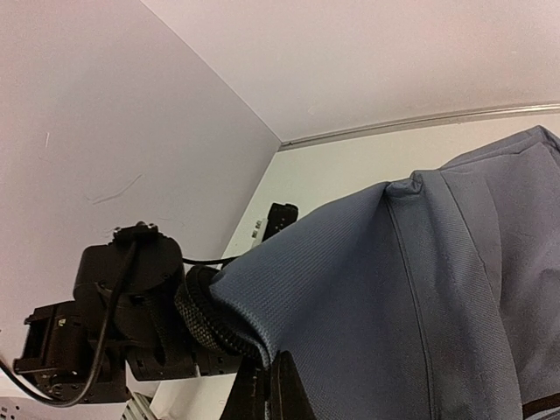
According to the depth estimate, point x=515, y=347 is 0.184 m from the camera.
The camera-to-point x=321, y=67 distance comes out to 0.550 m.
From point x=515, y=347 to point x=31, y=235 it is 0.697 m.
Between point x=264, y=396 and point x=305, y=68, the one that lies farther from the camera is point x=305, y=68.
